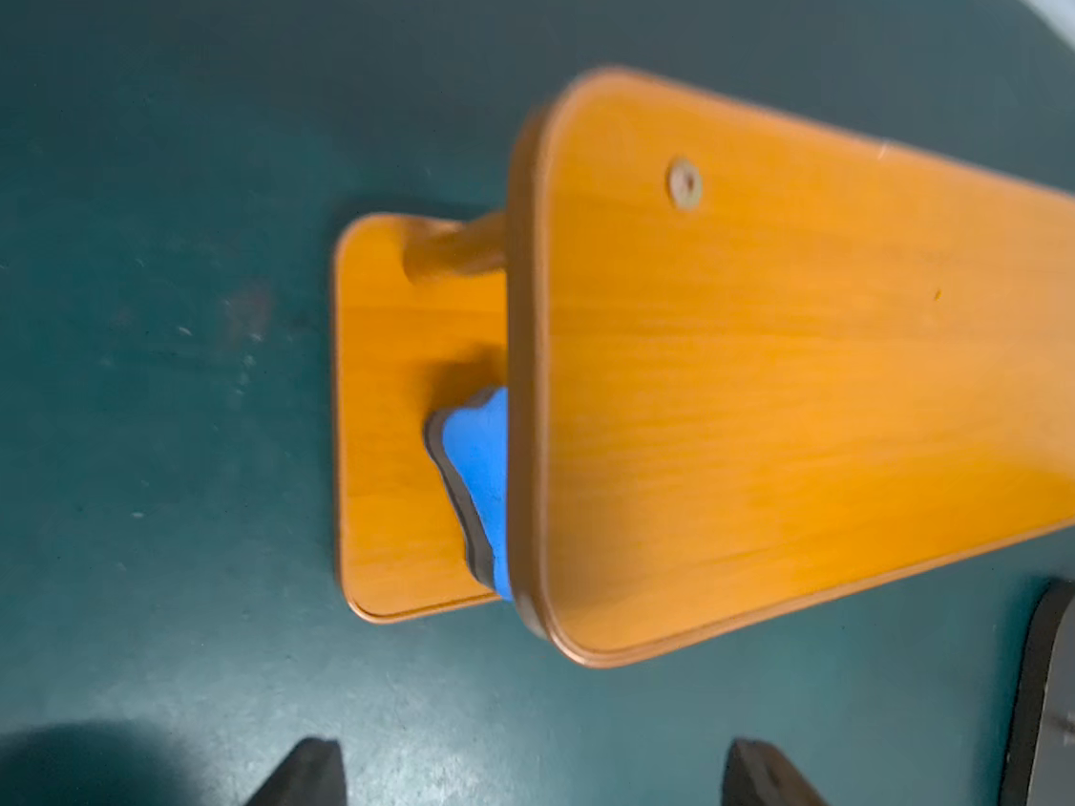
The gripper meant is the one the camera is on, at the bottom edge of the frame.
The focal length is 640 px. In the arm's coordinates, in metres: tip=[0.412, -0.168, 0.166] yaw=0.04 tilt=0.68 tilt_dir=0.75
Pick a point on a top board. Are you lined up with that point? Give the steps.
Top board: pixel (850, 378)
Where the gripper would land if it went straight down: (312, 552)
Error right in the image ≈ 0.087 m
Error up in the image ≈ 0.056 m
Image right, in the arm's axes = (cos(yaw), sin(yaw)) = (cos(0.04), sin(0.04)) = (0.999, 0.040)
Image up, in the arm's axes = (-sin(yaw), cos(yaw)) = (-0.040, 0.999)
Move = error right × image right + error up × image up = 0.087 × (0.999, 0.040) + 0.056 × (-0.040, 0.999) = (0.085, 0.059) m
Target = tip + move = (0.412, -0.168) + (0.085, 0.059) = (0.497, -0.109) m
Length of the move = √(0.085² + 0.059²) = 0.103 m
Lined up (within 0.02 m)? 0.103 ≥ 0.02, so no
